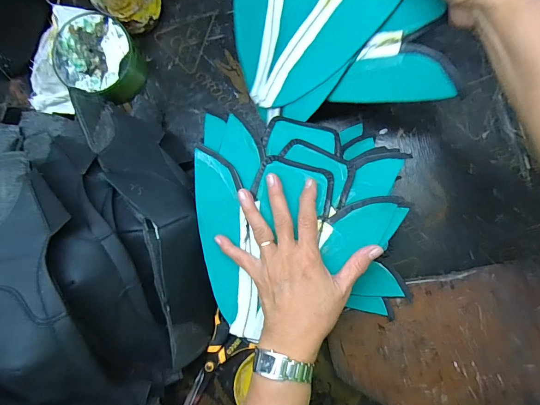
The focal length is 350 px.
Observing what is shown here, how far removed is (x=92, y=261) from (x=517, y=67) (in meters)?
0.406

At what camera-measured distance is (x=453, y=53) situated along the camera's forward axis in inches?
17.60

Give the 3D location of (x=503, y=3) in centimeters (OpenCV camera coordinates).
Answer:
(18.8, -16.0, 28.4)

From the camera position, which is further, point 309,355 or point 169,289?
point 169,289

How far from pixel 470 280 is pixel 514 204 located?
4.42 inches

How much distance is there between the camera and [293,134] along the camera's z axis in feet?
1.302

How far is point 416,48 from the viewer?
1.165 ft

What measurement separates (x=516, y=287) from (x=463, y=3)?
0.314 meters

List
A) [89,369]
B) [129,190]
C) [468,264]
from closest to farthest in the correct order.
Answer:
[89,369]
[129,190]
[468,264]

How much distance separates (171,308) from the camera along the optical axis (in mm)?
377

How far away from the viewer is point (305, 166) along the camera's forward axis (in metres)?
0.384

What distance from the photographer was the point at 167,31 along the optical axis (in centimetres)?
49.5

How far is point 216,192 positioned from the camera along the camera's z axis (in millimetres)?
381

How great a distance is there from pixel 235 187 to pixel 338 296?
154 millimetres

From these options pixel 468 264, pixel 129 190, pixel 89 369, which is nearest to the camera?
pixel 89 369

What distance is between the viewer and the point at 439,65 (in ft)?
1.152

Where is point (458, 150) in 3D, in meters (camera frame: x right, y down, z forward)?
(0.242, -0.066, 0.445)

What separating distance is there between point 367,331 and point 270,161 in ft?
0.786

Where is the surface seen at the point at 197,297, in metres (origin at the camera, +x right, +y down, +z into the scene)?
(-0.087, 0.115, 0.419)

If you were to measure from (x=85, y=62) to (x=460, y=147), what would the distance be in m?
0.486

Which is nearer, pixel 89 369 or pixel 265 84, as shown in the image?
pixel 89 369

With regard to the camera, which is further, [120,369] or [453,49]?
[453,49]

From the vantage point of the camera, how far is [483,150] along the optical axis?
44.2 centimetres
